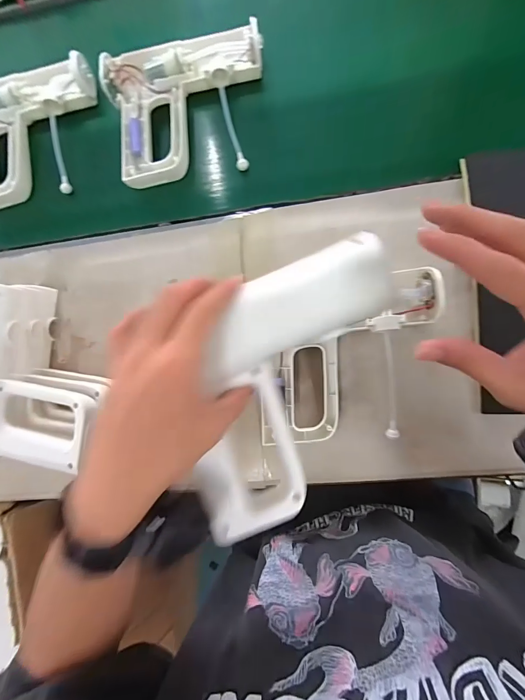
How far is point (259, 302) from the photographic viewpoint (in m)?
0.248

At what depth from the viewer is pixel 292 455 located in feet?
0.834

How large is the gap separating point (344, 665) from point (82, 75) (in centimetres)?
71.5

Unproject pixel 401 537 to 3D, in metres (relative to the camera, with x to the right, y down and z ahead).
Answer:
(0.148, 0.199, 0.350)

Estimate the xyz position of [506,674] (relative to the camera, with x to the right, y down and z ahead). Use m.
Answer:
(0.143, 0.190, 0.194)

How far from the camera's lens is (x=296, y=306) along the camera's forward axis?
0.252 meters

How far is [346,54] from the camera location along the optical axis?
0.910 meters

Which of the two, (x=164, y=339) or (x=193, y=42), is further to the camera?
(x=193, y=42)

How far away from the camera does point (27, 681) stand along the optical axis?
0.250 meters

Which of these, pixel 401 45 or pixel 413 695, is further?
pixel 401 45

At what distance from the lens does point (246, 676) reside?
242mm

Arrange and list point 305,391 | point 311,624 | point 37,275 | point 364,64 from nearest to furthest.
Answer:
point 311,624
point 305,391
point 37,275
point 364,64

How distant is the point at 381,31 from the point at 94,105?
0.780 m

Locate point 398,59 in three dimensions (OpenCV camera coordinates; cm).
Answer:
(35.0, -74.8, 85.2)

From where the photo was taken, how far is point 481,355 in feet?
0.661

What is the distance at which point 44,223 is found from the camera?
21.24 inches

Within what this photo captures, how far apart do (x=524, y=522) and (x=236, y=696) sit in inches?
37.03

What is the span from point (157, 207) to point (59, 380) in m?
0.286

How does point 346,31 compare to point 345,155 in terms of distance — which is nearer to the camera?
point 346,31

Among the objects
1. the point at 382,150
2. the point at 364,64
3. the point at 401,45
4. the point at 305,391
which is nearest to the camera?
the point at 305,391

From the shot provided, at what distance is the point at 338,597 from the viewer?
0.949 ft

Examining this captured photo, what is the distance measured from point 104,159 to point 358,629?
2.082 feet

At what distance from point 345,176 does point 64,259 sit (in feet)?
3.255
